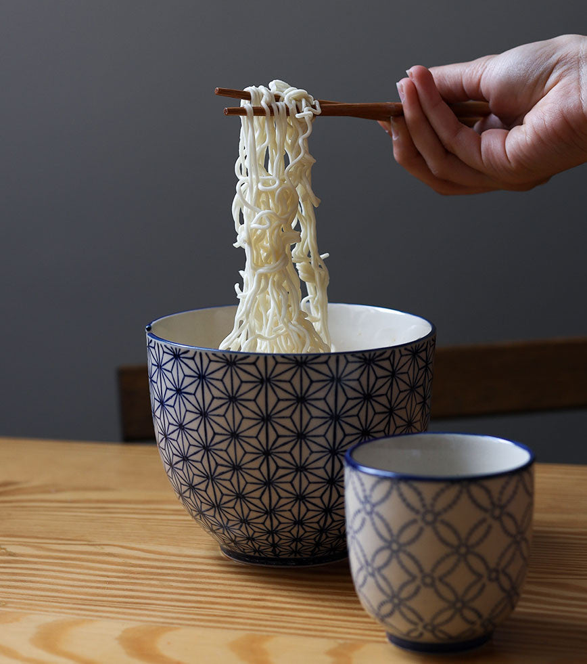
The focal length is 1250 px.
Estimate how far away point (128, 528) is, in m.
0.67
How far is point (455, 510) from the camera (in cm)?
49.3
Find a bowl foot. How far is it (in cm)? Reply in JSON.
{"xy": [284, 561], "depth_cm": 61.4}
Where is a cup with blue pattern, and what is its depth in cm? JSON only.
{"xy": [438, 535], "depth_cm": 49.5}
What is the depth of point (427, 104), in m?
0.76
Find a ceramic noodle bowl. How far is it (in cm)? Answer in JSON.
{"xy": [280, 424], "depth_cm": 57.4}
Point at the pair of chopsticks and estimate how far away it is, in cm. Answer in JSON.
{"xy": [364, 109], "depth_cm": 69.6}
